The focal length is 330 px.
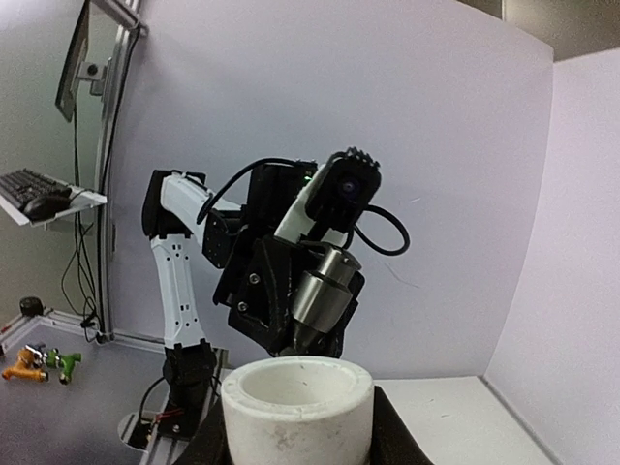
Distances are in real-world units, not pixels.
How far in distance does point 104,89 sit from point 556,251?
1.116m

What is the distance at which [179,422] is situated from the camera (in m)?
0.502

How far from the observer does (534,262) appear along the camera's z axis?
0.748 metres

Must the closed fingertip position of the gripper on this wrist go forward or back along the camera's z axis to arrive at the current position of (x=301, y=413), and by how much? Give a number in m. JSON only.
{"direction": "back", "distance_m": 0.037}

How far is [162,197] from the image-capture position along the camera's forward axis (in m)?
0.502

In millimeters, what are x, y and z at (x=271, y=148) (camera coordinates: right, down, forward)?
(-63, -170, 658)

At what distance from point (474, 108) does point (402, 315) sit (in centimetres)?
52.4

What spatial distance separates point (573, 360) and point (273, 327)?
0.782 m

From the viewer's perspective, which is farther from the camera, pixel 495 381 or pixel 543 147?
pixel 495 381

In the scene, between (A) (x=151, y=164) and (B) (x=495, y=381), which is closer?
(A) (x=151, y=164)

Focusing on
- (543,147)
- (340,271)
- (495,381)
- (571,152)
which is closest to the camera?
(340,271)

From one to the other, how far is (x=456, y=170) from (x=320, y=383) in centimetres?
74.9

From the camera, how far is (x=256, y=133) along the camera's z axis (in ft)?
2.128

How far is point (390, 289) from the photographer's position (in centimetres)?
75.3

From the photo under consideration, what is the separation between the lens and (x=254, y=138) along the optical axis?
65.0 centimetres

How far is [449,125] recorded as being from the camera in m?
0.680

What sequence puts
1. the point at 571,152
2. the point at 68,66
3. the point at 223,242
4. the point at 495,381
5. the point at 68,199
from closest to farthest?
1. the point at 223,242
2. the point at 68,66
3. the point at 68,199
4. the point at 571,152
5. the point at 495,381

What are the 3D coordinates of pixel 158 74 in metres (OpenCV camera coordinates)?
(-0.303, -0.334, 0.604)

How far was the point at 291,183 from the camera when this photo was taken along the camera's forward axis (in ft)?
0.979

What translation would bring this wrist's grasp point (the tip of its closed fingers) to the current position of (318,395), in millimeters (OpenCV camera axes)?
(2, -11, -19)

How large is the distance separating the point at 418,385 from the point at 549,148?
0.714m

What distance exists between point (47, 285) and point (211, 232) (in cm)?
92.9

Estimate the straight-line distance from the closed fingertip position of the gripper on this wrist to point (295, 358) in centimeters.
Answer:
2.3

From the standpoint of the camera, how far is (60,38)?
32.29 inches

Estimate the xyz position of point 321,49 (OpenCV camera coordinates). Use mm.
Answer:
(38, -379, 620)

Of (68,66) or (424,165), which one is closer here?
(68,66)

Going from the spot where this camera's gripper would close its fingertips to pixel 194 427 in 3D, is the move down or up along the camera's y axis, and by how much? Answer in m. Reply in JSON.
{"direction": "down", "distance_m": 0.290}
